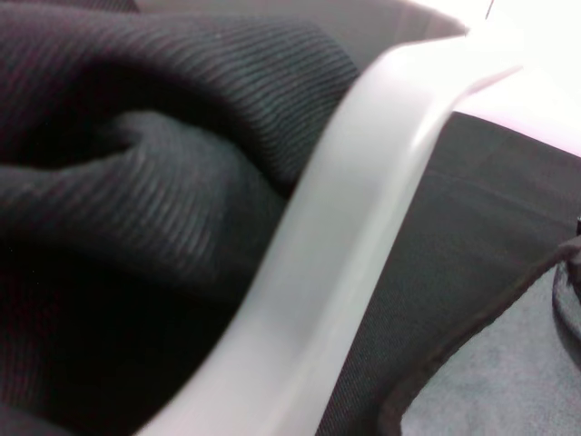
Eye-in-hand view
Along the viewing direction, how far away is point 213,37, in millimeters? 83 millimeters
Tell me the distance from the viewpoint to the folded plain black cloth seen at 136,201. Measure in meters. 0.058 meters
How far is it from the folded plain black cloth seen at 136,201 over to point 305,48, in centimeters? 5.0 centimeters
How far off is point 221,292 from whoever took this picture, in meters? 0.068 meters
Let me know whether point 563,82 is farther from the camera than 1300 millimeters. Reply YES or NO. NO
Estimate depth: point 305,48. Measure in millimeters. 95 millimeters
